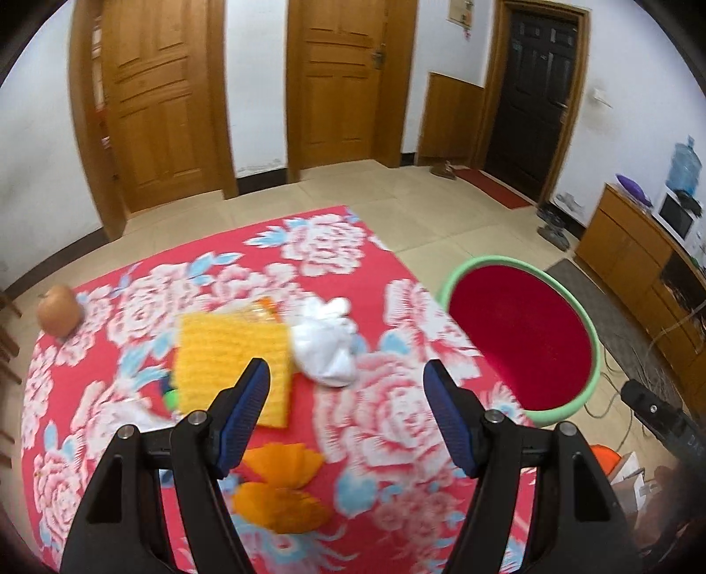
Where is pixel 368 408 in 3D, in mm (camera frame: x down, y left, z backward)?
(91, -15, -198)

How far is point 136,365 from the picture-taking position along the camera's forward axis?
200mm

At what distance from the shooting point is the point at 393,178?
1925mm

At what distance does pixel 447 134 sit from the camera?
2.06 meters

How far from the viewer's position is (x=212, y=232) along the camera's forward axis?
1.33m

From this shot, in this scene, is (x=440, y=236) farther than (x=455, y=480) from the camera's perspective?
Yes

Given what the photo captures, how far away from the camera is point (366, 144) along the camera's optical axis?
2.10 m

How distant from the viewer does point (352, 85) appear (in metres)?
1.66

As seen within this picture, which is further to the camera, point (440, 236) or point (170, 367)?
point (440, 236)

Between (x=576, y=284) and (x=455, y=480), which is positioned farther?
(x=576, y=284)

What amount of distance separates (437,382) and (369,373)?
0.422 ft

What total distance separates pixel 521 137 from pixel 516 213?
2.970 ft

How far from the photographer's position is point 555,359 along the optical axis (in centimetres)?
33.2

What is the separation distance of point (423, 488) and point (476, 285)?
0.984ft

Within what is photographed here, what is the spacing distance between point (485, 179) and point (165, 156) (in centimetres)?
268.6

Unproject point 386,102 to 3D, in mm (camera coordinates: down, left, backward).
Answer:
(-1535, -298, -1793)

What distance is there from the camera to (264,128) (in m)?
1.41

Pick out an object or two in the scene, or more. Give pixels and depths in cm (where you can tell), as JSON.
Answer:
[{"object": "yellow foam net", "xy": [230, 348]}, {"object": "white crumpled bag", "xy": [328, 348], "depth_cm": 18.9}, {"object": "brown round fruit", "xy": [60, 309]}, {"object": "red floral table", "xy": [388, 424], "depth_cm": 18.9}]
